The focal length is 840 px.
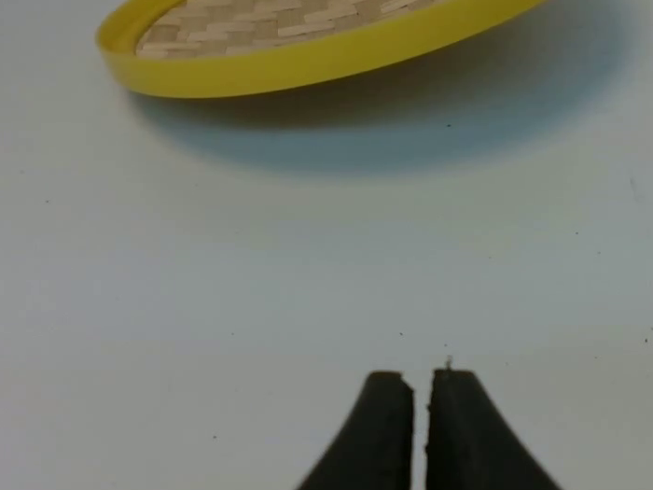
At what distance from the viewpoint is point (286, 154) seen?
39.4cm

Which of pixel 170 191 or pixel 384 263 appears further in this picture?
pixel 170 191

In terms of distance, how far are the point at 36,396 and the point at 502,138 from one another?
224 millimetres

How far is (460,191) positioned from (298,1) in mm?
181

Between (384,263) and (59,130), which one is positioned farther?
(59,130)

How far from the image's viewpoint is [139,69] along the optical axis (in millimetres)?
363

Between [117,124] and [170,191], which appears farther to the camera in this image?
[117,124]

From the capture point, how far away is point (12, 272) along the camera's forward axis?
354 millimetres

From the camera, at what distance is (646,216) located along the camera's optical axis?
0.339 m

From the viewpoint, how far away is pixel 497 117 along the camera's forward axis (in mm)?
400

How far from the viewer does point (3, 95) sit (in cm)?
45.5

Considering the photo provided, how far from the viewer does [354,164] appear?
1.257ft

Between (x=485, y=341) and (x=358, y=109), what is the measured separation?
15.9 centimetres

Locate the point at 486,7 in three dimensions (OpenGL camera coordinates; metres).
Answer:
(0.061, 0.090, -0.315)

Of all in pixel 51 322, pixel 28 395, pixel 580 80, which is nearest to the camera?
pixel 28 395

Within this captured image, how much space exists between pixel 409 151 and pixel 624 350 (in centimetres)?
14.2

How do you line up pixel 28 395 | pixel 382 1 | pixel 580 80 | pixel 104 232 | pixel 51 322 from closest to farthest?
pixel 28 395 < pixel 51 322 < pixel 104 232 < pixel 580 80 < pixel 382 1

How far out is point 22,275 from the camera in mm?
352

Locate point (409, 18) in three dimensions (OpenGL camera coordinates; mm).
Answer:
(31, 84, -308)

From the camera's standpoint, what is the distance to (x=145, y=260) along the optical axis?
0.351 m

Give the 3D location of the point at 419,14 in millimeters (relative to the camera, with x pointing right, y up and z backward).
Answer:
(34, 85, -308)

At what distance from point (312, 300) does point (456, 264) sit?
0.058 m

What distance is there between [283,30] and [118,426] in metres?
0.240
